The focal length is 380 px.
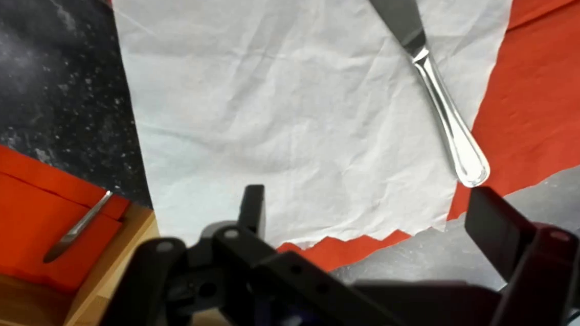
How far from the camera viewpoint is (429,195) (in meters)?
0.254

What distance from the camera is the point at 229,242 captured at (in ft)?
0.362

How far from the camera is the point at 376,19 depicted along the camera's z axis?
0.612 feet

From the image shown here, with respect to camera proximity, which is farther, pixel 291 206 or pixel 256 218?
pixel 291 206

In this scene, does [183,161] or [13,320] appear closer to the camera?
[183,161]

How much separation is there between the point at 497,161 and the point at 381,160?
0.085m

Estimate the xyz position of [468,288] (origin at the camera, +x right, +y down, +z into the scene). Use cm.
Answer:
(4.5, 3.2, 9.4)

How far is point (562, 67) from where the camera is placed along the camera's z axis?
0.722 ft

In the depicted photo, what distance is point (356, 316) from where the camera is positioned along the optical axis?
74mm

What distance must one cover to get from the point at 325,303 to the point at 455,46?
0.173m

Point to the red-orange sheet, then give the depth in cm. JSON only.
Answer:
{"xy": [556, 94], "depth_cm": 23.0}

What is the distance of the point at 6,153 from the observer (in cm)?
33.8

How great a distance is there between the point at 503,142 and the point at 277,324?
20.9 cm

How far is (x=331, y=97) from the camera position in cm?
20.4

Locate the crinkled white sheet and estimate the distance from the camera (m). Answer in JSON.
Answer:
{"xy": [274, 103], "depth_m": 0.201}

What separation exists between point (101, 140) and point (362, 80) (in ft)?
0.465

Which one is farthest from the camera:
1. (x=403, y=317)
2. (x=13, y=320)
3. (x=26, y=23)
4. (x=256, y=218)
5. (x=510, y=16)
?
(x=13, y=320)

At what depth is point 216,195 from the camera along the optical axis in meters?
0.226

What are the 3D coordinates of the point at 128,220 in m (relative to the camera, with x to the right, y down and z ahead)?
(-0.163, 0.058, 0.383)
